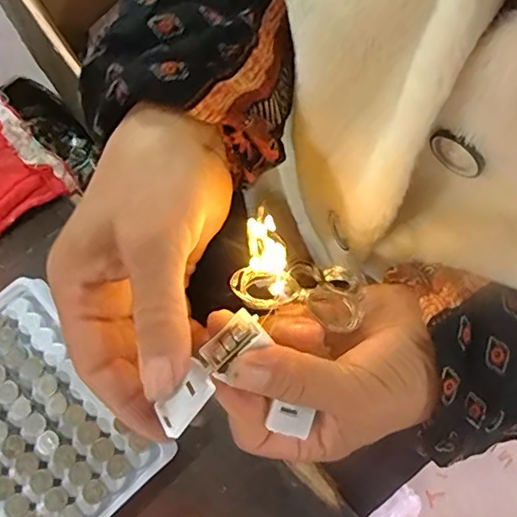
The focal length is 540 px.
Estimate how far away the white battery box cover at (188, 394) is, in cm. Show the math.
Edges: (210, 370), (163, 429)
True size: about 3.0 cm
Size in pixels = sqrt((210 - 163)^2 + (429 - 370)^2) = 75 px
Distance from the camera = focal length * true size / size in pixels = 540 * 3.0 / 75 = 21.6 cm
